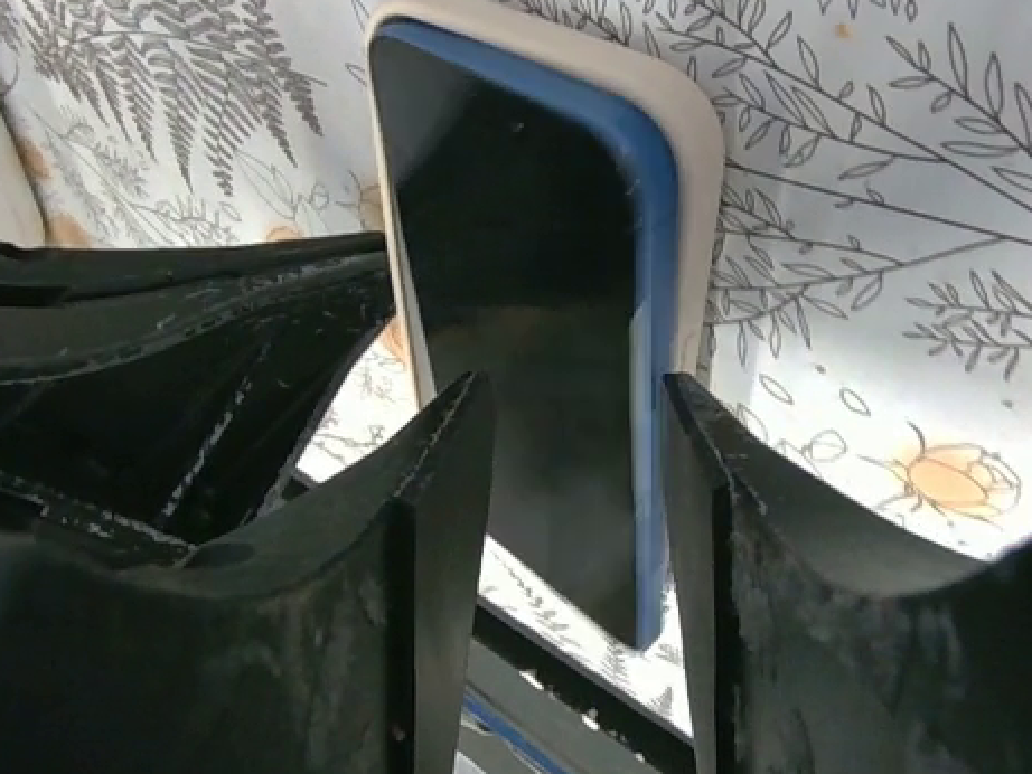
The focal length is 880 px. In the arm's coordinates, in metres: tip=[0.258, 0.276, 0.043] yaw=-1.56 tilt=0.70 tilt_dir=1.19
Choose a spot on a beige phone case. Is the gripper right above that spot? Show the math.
Beige phone case: pixel (612, 68)
Spot straight below the gripper: (624, 350)
Error right in the picture ≈ -0.007 m
Error up in the picture ≈ 0.050 m
Picture right, in the arm's axes = (cos(yaw), sin(yaw)) = (cos(-1.56), sin(-1.56)) = (0.011, -1.000)
Picture up, in the arm's axes = (-sin(yaw), cos(yaw)) = (1.000, 0.011)
Move = error right × picture right + error up × picture up = -0.007 × (0.011, -1.000) + 0.050 × (1.000, 0.011) = (0.050, 0.008) m
New position = tip + move = (0.258, 0.276) + (0.050, 0.008) = (0.308, 0.284) m
Distance to move = √(0.050² + 0.008²) = 0.051 m
Lined up (within 0.02 m)? 0.051 ≥ 0.02, so no
